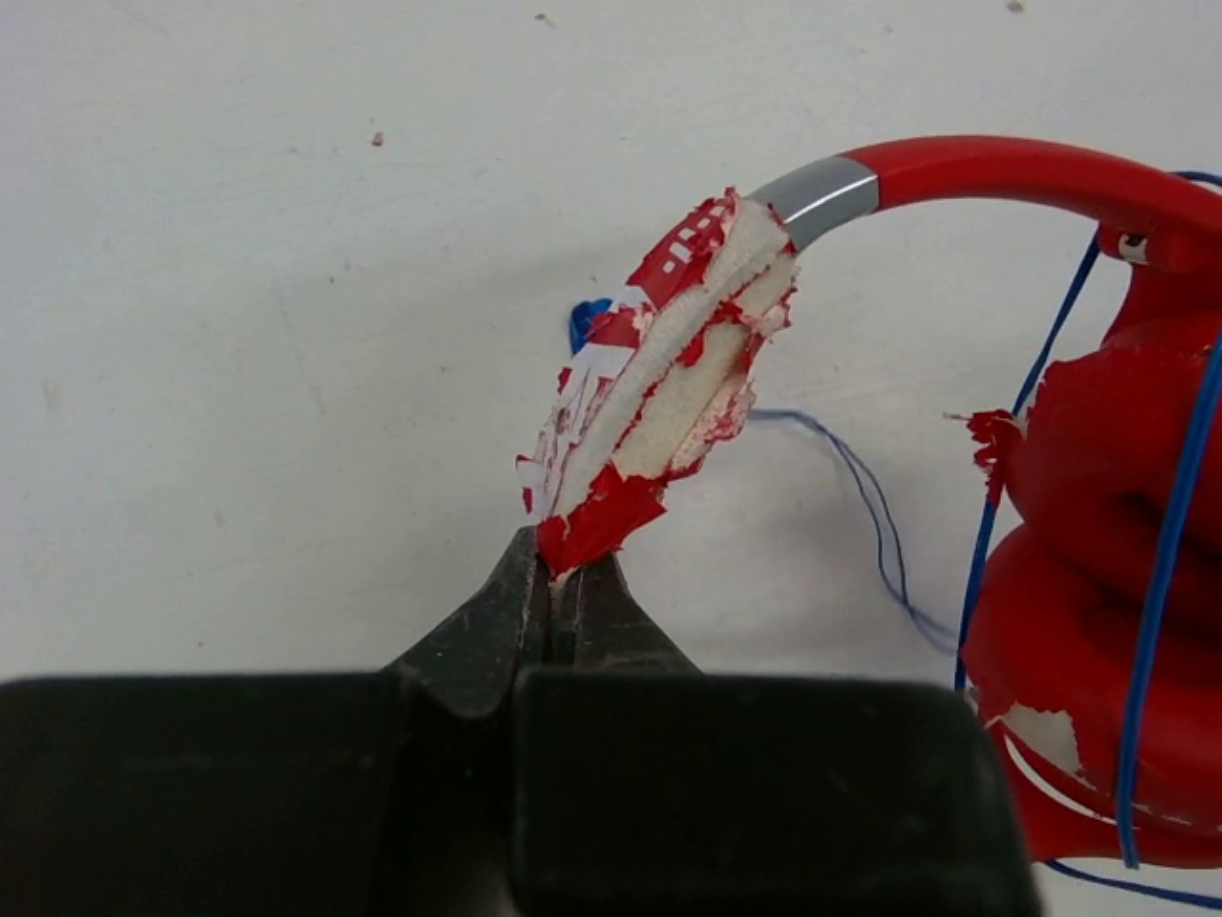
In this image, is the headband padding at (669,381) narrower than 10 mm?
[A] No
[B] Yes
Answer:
[A] No
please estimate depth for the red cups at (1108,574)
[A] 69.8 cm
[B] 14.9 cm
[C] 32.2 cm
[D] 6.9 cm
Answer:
[B] 14.9 cm
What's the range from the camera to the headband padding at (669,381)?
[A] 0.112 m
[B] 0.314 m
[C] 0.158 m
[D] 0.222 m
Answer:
[A] 0.112 m
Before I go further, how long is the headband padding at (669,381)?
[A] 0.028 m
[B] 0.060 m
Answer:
[B] 0.060 m
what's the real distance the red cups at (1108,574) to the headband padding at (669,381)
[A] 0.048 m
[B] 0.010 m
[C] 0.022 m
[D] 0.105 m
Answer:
[D] 0.105 m
